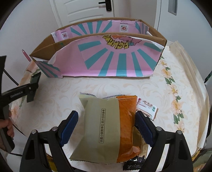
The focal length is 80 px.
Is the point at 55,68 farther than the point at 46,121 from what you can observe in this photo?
Yes

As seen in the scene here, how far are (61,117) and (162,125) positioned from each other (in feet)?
0.68

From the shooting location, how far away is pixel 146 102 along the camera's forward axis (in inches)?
5.67

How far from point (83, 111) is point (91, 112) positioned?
0.06 meters

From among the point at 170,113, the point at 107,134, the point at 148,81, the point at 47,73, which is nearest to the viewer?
the point at 107,134

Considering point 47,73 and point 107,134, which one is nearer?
point 107,134

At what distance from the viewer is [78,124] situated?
139 millimetres

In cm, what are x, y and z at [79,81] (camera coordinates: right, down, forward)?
(-6.4, -2.2, 19.0)

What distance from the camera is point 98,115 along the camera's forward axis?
0.318ft

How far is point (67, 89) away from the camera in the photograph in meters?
0.18

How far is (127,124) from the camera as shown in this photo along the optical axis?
0.296 feet

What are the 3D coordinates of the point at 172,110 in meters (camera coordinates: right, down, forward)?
(0.145, 0.045, 0.128)

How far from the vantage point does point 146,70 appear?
158 millimetres

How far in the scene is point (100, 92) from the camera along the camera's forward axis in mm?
169

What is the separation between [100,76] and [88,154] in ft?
0.53

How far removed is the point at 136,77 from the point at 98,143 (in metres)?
0.16

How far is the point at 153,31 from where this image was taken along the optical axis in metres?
0.12
